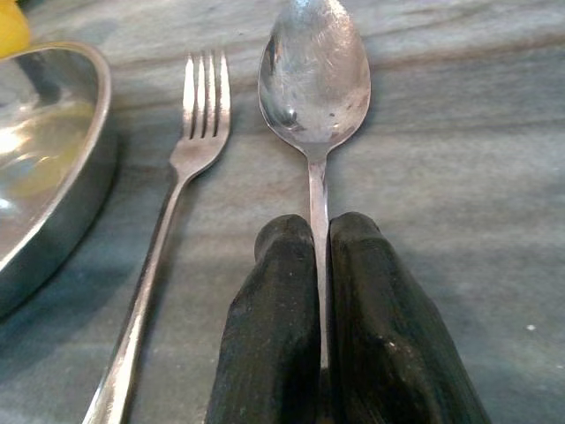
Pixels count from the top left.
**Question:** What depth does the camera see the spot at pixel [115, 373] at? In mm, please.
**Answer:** 93 mm

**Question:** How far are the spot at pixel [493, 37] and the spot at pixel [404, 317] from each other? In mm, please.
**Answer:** 124 mm

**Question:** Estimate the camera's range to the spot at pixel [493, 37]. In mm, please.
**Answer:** 133 mm

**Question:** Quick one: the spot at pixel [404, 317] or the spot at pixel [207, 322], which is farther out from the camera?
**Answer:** the spot at pixel [207, 322]

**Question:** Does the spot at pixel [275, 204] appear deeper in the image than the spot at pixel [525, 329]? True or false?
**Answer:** true

